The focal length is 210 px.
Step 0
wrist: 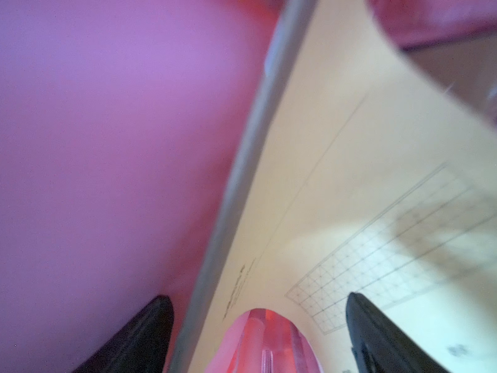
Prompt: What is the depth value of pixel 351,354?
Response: 4.9 inches.

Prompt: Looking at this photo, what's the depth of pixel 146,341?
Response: 3.0 inches.

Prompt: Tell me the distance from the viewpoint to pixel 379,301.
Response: 4.6 inches.

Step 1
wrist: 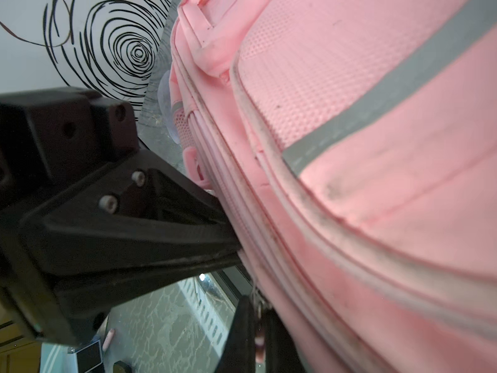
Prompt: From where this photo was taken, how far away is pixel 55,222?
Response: 2.8 inches.

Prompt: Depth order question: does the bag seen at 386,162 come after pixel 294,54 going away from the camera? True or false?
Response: False.

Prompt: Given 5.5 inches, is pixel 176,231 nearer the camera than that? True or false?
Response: True.

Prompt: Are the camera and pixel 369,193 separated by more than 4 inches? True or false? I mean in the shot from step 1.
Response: False.

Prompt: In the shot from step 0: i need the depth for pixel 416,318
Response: 4.2 inches.

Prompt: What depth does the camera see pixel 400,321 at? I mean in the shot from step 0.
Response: 4.4 inches.

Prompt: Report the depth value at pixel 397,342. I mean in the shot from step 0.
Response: 2.4 inches.

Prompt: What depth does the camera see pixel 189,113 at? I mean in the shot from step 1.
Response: 4.4 inches.

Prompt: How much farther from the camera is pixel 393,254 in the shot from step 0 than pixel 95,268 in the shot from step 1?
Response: 1.4 inches.

